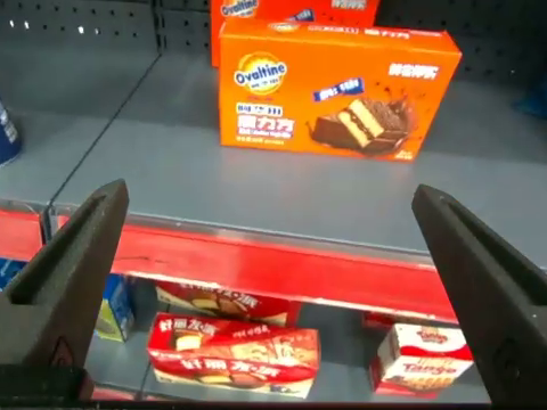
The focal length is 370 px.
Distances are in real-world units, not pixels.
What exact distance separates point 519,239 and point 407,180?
0.086 metres

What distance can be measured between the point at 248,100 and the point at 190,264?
0.443ft

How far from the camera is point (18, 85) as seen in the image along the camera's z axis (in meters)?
0.384

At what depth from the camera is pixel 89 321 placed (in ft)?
0.290

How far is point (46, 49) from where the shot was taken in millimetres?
447

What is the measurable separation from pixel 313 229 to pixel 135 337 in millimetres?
454

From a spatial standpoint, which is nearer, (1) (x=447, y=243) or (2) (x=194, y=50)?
(1) (x=447, y=243)

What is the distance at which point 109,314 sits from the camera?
0.533m

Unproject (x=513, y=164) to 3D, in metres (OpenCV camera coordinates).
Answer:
(0.207, -0.035, 0.336)

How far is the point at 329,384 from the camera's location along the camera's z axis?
1.877ft

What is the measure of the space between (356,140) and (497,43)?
0.237 metres

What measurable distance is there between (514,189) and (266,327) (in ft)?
1.120

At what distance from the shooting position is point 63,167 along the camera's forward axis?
29.7 cm

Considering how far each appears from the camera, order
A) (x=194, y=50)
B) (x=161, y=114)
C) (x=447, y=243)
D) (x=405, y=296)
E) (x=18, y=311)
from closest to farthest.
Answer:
(x=18, y=311), (x=447, y=243), (x=405, y=296), (x=161, y=114), (x=194, y=50)

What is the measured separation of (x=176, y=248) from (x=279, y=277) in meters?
0.077

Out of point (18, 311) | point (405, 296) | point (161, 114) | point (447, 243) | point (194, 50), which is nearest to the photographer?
point (18, 311)

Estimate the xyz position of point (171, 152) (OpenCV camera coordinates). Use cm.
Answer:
(-8.9, -4.6, 31.8)

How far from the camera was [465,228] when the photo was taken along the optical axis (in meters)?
0.103

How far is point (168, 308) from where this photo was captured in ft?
2.083

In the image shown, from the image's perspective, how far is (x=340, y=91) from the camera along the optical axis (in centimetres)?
28.4

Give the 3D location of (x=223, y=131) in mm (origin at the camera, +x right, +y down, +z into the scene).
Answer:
(-42, -63, 315)

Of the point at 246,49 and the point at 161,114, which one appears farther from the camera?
the point at 161,114

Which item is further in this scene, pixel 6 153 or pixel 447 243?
pixel 6 153
